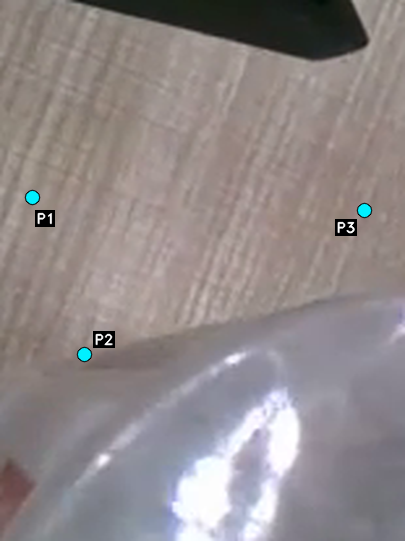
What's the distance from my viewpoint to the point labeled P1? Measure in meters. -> Approx. 0.173 meters.
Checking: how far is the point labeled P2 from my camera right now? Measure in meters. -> Approx. 0.177 meters.
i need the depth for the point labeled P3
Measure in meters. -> Approx. 0.192 meters.
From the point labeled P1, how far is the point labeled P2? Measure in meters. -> Approx. 0.033 meters.
